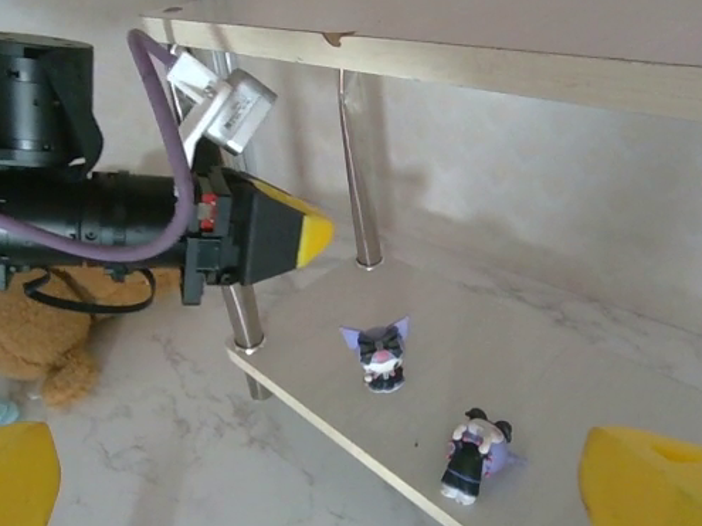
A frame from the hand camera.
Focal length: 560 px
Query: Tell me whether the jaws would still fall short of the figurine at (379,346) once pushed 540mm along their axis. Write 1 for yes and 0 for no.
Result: 0
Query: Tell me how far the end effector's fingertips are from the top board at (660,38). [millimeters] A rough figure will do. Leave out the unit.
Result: 170
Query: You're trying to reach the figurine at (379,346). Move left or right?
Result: right
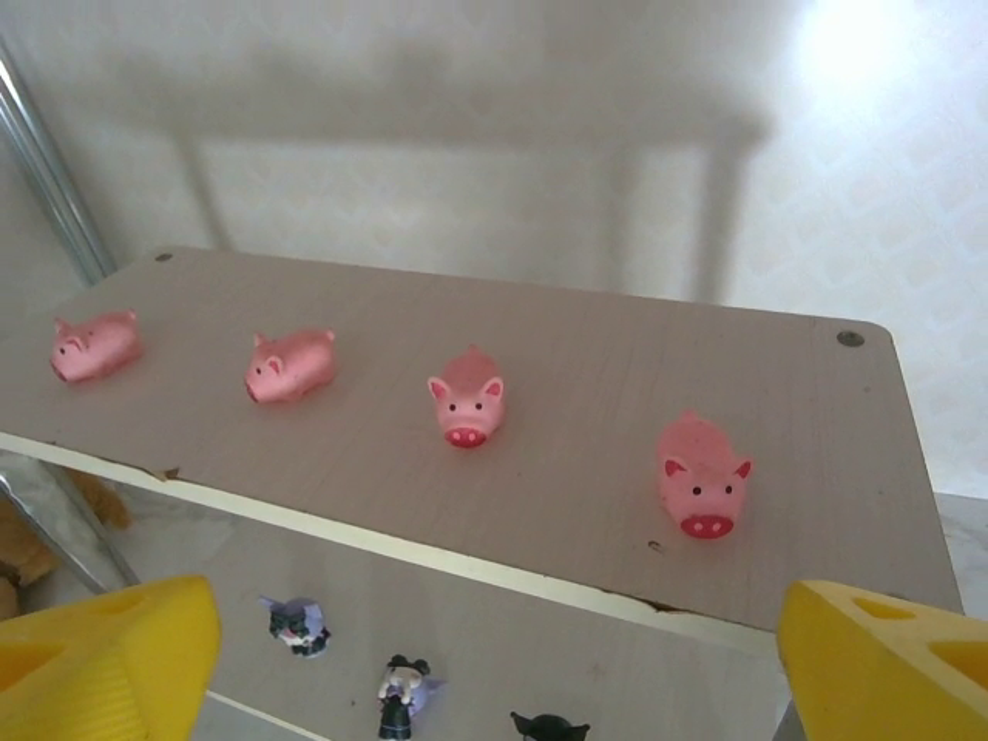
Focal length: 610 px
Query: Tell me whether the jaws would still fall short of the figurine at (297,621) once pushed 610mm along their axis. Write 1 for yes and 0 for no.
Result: 0
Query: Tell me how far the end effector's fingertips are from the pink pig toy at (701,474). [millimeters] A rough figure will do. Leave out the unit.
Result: 142
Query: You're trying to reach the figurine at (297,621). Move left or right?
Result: left
